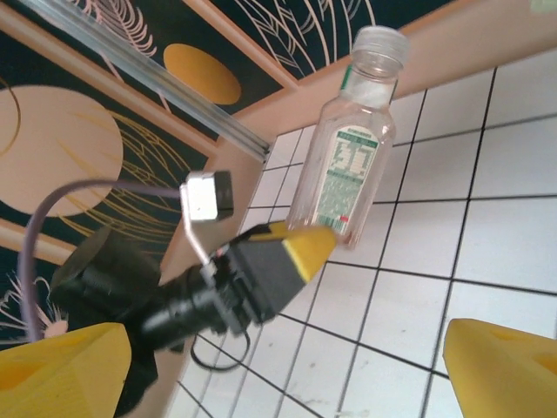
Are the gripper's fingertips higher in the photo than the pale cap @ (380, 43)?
No.
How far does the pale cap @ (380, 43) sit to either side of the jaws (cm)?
Around 6.9 cm right.
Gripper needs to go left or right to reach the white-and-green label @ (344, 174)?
My answer: right.
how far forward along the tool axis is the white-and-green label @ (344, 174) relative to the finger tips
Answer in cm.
I'd say 16.4 cm.
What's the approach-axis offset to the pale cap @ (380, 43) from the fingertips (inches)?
The pale cap @ (380, 43) is 7.8 in ahead.
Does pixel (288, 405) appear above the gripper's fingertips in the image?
No.
